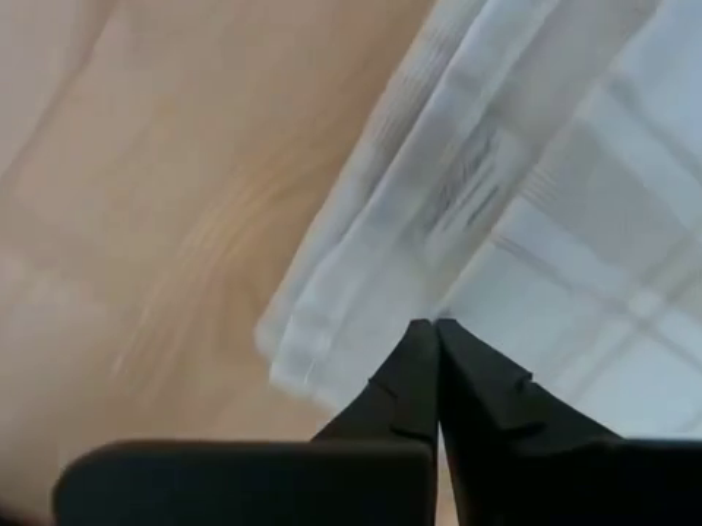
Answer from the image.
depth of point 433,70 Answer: I'd say 4.9 in.
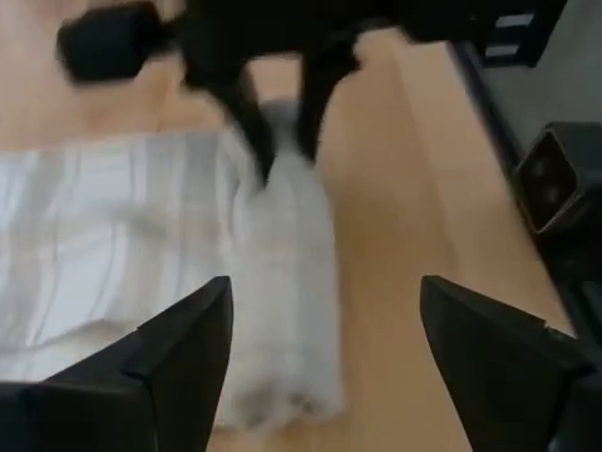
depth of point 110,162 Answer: I'd say 10.6 in.
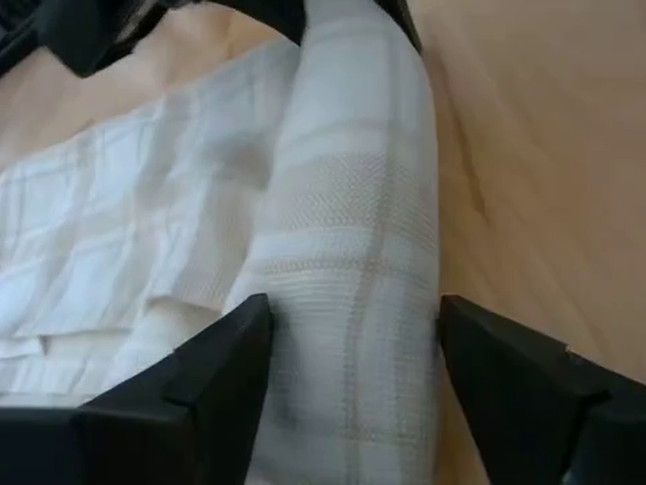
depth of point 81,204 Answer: I'd say 10.6 in.
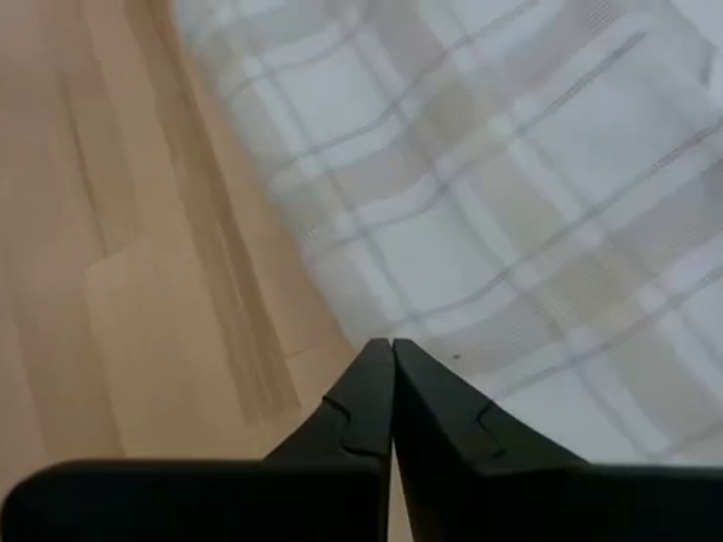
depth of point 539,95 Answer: I'd say 7.3 in.
